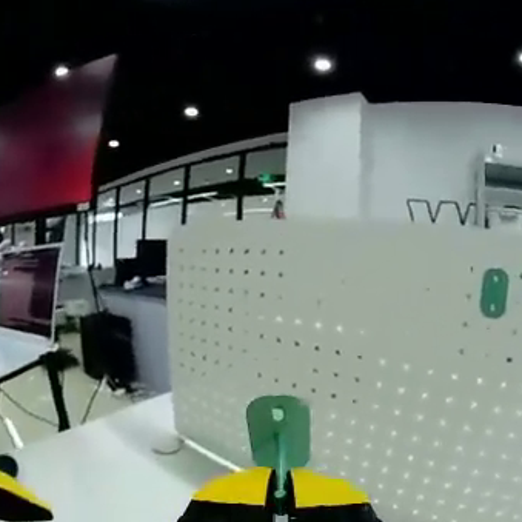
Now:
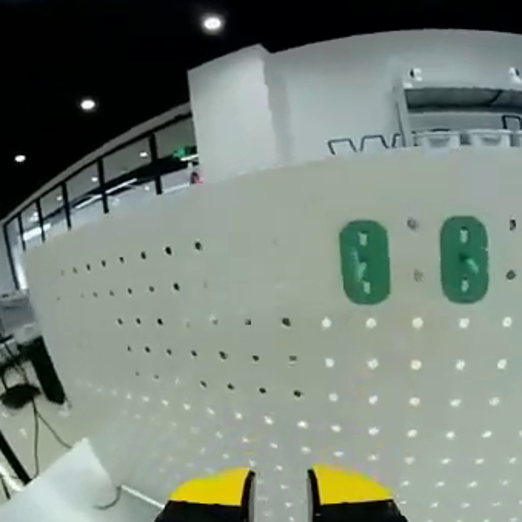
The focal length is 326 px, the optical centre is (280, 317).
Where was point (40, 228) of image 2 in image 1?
[114, 215]
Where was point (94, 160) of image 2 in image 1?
[183, 165]
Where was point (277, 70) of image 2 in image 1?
[371, 120]
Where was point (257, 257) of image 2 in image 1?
[380, 271]
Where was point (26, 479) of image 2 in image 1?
[66, 425]
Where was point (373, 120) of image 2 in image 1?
[452, 186]
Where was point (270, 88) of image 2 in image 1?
[363, 137]
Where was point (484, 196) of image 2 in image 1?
[510, 259]
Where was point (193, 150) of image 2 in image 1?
[279, 178]
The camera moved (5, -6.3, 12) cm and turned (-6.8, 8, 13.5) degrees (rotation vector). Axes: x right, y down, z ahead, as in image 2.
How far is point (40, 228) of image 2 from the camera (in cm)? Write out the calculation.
In image 1: (114, 215)
Lens distortion: too large to triangulate
Estimated depth ≈ 452.7 cm
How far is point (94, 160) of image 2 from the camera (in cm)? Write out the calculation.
In image 1: (183, 165)
Lens distortion: too large to triangulate
Estimated depth ≈ 372.0 cm
